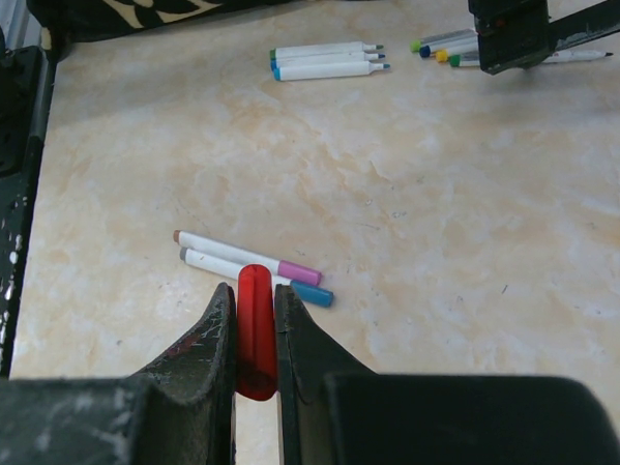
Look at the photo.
The point at (351,3) has a depth from the camera of 49.6 cm.
The point at (318,338) has a depth from the camera of 9.7 cm.
The point at (515,269) has a depth from the camera of 31.9 cm.
